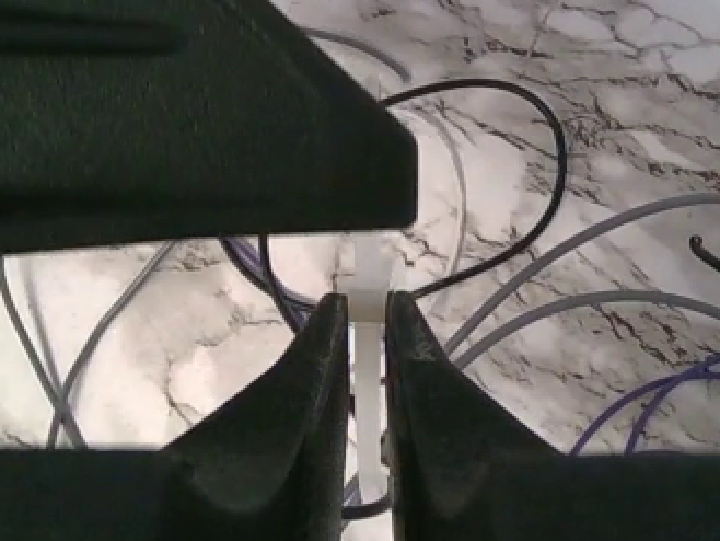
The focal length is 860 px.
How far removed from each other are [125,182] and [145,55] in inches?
0.59

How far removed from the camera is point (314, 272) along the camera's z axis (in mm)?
270

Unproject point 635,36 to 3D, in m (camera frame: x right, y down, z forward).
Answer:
(0.083, -0.071, 0.253)

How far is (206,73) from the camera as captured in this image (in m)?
0.100

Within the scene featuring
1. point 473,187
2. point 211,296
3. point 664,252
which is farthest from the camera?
point 211,296

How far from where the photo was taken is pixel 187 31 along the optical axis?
0.098 meters

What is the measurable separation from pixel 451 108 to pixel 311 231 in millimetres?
169

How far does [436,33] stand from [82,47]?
0.194 meters

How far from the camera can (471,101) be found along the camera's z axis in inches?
10.46

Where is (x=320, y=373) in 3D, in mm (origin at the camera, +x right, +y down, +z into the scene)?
(-5, 12, 105)

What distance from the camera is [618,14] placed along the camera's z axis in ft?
0.841

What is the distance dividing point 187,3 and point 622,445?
0.178 m

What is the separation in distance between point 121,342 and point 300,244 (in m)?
0.068

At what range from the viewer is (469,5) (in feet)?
0.897

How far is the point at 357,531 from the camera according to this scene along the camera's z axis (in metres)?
0.247

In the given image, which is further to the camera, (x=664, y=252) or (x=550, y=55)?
(x=550, y=55)

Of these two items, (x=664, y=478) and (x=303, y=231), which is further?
(x=303, y=231)

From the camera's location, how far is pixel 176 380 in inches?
10.87

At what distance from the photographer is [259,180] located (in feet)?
0.342

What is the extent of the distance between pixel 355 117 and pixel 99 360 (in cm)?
20.5

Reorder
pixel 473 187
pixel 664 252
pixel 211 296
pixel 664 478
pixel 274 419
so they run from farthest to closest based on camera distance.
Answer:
1. pixel 211 296
2. pixel 473 187
3. pixel 664 252
4. pixel 274 419
5. pixel 664 478

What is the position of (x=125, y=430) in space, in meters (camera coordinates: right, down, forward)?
(-0.074, 0.050, 0.277)

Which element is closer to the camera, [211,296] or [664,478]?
[664,478]
